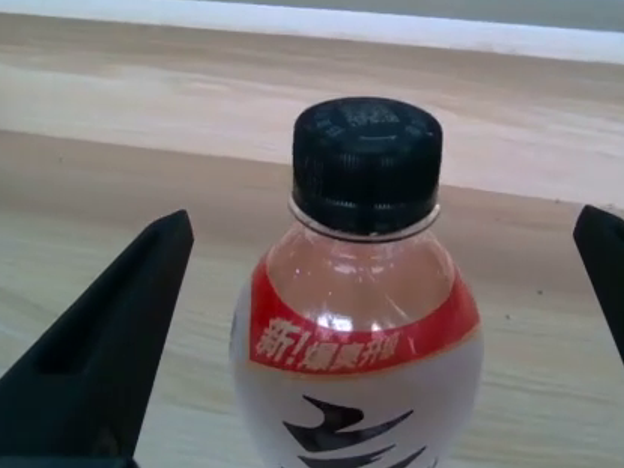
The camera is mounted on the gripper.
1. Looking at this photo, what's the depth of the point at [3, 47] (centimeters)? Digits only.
48.0
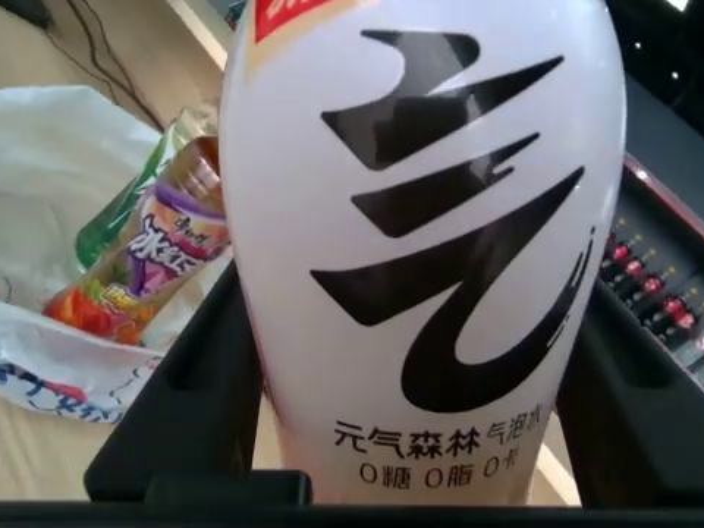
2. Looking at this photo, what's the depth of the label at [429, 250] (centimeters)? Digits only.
6.4
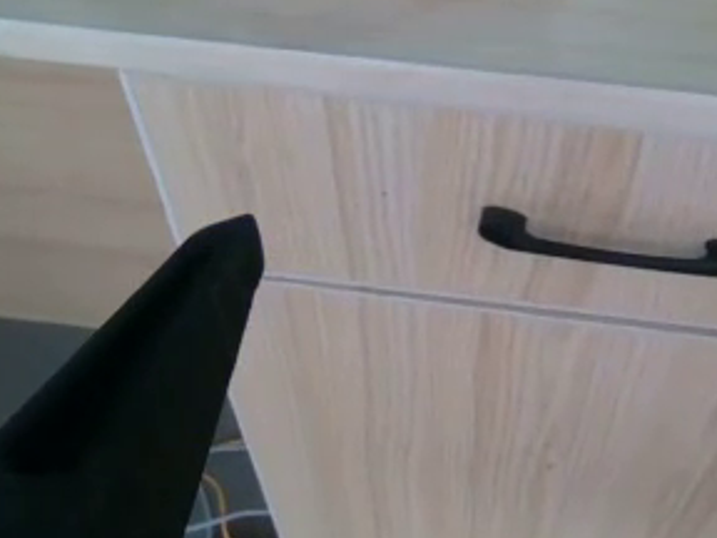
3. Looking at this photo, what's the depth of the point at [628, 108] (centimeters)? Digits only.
30.9
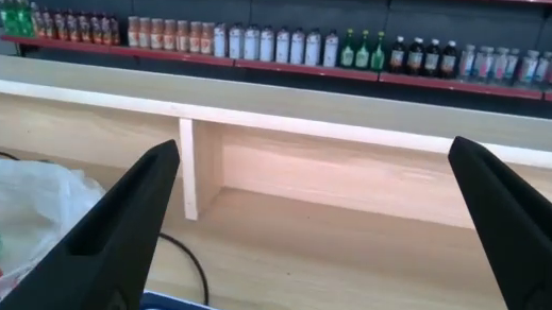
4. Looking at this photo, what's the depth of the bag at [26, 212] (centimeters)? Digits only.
45.2
